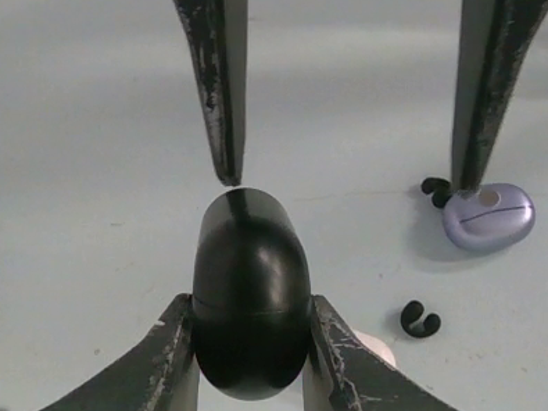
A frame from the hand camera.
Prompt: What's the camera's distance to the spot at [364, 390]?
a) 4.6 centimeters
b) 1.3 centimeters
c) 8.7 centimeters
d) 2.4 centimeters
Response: c)

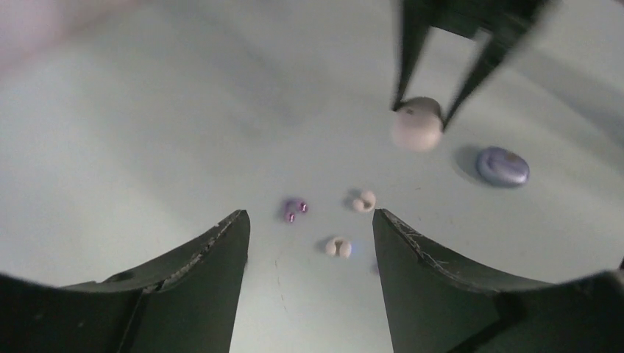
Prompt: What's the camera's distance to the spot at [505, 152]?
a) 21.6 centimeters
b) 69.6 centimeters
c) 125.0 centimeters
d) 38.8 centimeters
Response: d)

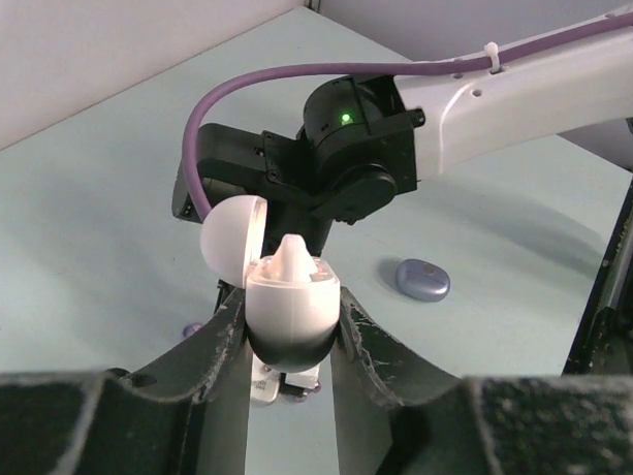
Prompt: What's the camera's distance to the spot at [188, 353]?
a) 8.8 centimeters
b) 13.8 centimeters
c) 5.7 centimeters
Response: a)

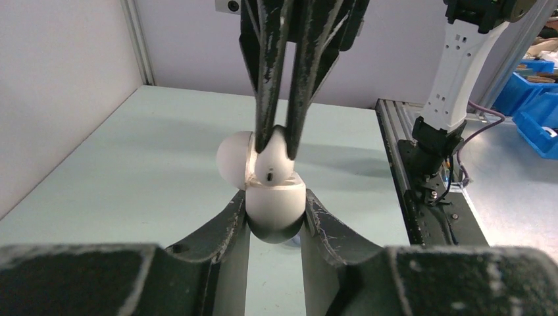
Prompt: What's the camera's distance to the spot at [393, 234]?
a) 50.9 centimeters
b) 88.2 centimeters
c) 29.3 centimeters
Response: a)

